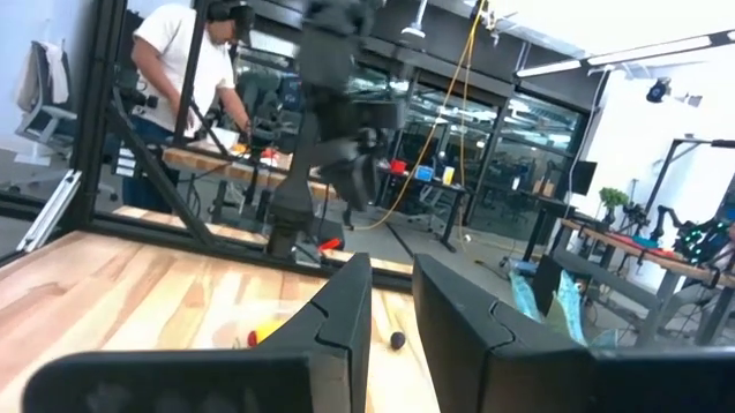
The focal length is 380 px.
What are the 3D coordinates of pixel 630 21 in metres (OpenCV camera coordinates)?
(2.407, -1.694, 3.410)

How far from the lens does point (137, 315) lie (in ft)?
1.574

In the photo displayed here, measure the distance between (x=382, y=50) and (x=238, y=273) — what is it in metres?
4.344

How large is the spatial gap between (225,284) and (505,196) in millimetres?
4724

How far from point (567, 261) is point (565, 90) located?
2.461 m

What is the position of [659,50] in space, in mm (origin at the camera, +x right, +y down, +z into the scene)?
(2464, -1319, 3148)

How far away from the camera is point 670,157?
3.720 meters

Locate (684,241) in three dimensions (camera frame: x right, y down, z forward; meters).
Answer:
(2.378, 0.264, 2.805)

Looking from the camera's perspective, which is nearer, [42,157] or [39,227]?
[39,227]

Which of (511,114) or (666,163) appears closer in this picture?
(666,163)

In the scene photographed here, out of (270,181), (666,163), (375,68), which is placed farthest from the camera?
(375,68)

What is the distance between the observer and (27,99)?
104.81 inches

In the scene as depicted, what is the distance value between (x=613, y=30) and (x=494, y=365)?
461.5 centimetres

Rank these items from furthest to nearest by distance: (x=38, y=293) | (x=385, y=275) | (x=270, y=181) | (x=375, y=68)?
1. (x=375, y=68)
2. (x=270, y=181)
3. (x=385, y=275)
4. (x=38, y=293)

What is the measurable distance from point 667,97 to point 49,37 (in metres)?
5.876

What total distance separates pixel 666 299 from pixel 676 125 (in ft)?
7.218

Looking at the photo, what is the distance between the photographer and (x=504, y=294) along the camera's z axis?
11.329 feet

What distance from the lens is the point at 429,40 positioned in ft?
14.757

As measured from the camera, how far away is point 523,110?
470.5 cm

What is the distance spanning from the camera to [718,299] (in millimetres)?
2700

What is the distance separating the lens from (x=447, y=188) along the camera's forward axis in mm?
4376

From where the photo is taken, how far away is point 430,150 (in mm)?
4751

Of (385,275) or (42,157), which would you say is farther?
(42,157)
